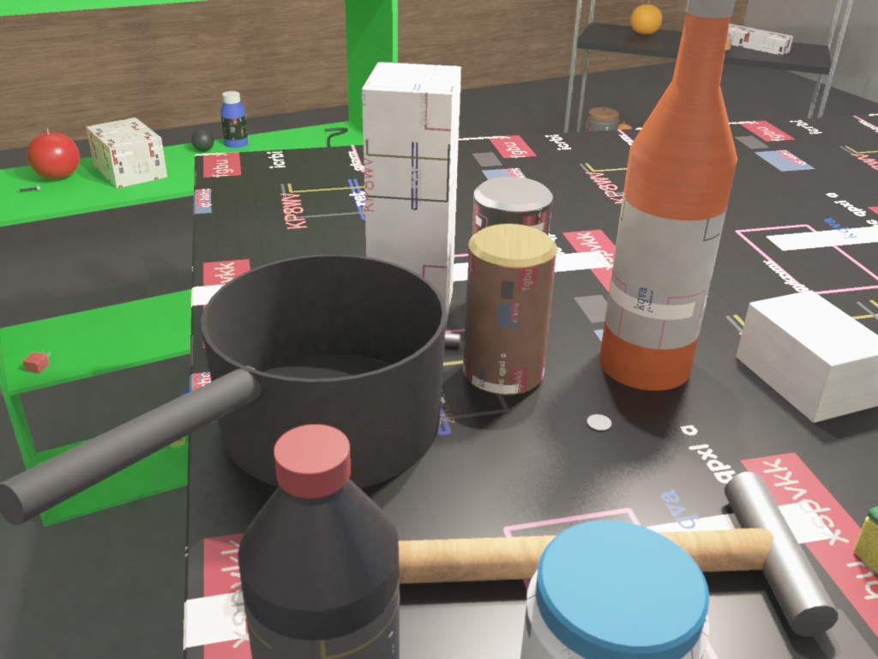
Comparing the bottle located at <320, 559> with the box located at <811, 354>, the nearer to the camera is the bottle.
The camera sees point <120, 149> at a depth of 1.396 m.
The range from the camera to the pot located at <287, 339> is 0.701 m.
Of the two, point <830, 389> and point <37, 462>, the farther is point <37, 462>.
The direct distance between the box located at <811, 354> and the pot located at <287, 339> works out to 0.407 m.
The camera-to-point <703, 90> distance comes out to 0.587 m.
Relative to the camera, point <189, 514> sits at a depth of 0.568 m.
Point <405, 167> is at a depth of 0.686 m.
